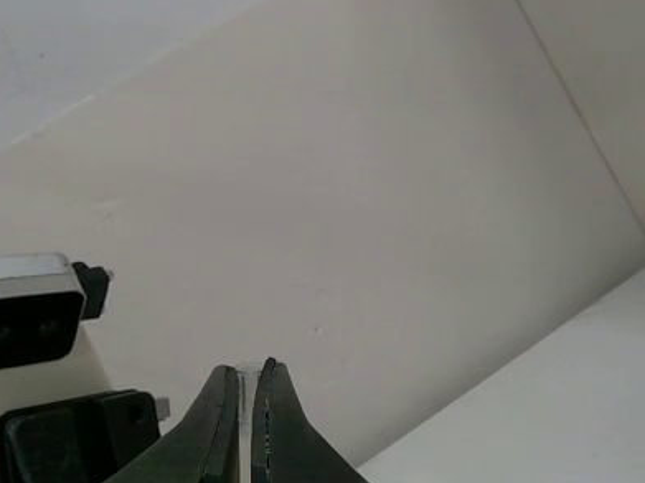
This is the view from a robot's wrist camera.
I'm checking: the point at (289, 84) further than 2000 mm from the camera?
no
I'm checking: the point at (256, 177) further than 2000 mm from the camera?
no
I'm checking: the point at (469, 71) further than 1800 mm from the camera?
no
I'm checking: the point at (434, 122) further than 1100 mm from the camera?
no
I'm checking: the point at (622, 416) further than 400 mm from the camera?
yes
